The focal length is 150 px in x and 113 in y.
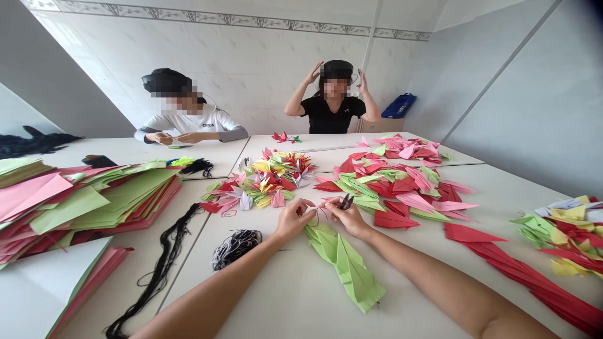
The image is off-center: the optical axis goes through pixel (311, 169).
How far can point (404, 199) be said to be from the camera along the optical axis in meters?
0.47

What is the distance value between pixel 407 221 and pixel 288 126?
1933mm

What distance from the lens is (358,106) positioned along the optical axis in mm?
1118

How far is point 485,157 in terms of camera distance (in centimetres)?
129.0

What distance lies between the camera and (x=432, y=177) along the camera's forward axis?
0.58 m

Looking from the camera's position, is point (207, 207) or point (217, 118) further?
point (217, 118)

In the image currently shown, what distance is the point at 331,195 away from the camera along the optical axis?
0.50m

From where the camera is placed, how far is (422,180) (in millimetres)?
522

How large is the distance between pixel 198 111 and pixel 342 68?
33.54 inches

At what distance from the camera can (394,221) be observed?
396 mm

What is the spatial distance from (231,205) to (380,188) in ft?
1.56

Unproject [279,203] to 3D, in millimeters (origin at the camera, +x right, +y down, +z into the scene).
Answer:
(-97, 137, 455)

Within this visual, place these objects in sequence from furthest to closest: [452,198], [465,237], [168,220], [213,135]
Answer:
1. [213,135]
2. [452,198]
3. [168,220]
4. [465,237]

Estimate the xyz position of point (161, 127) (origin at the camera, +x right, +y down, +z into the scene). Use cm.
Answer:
(-97.9, -36.6, 97.0)

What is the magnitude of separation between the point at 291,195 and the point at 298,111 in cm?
78.7

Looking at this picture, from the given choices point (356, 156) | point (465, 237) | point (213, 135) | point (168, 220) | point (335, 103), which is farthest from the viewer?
point (335, 103)

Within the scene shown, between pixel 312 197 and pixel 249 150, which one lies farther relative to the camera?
pixel 249 150

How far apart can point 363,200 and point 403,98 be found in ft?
6.94

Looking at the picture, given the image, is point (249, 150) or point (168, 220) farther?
point (249, 150)

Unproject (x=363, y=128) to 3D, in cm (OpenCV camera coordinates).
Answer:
(73.3, -77.9, 210.7)

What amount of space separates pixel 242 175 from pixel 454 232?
659 mm

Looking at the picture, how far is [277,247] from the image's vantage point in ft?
1.02

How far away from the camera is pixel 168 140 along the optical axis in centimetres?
75.4
